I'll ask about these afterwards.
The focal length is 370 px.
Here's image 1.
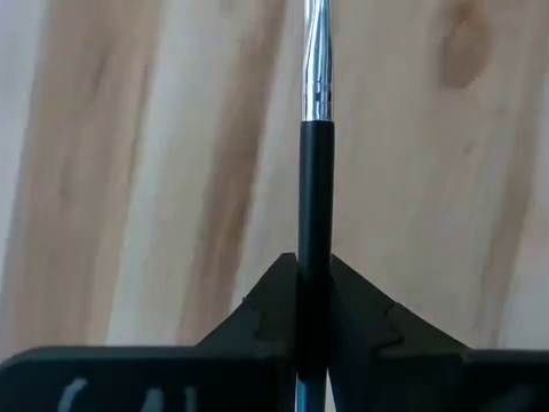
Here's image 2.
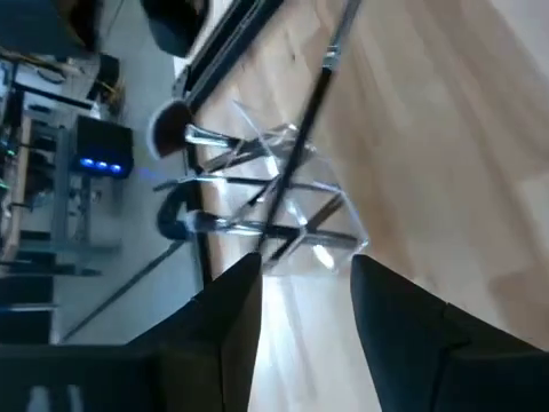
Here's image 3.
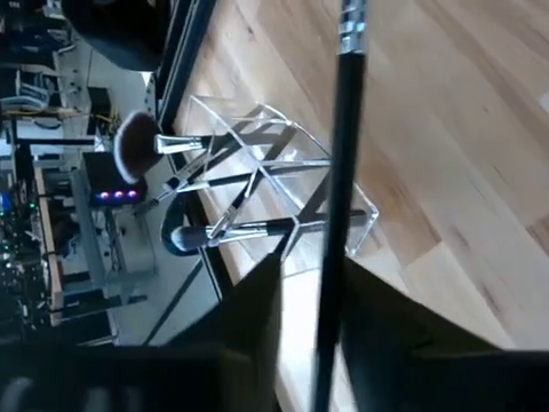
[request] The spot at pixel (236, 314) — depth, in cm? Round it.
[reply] approximately 7 centimetres
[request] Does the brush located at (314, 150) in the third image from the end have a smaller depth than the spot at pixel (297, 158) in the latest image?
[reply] yes
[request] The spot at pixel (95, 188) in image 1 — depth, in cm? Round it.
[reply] approximately 14 centimetres
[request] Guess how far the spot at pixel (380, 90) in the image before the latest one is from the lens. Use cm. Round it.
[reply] approximately 32 centimetres
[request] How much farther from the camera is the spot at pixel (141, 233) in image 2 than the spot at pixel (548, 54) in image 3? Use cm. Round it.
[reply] 278 centimetres
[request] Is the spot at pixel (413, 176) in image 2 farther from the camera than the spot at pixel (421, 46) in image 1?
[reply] yes
